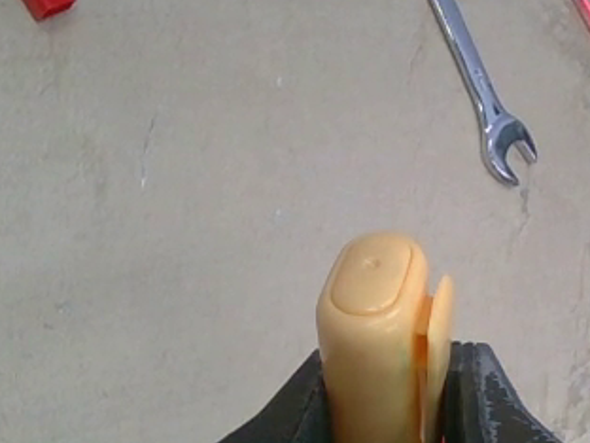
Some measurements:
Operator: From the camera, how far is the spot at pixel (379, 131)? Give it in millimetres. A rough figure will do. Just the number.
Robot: 378
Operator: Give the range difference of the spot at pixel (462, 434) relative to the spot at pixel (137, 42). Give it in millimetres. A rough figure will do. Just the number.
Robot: -228
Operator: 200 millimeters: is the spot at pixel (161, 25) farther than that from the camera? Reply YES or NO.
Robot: YES.
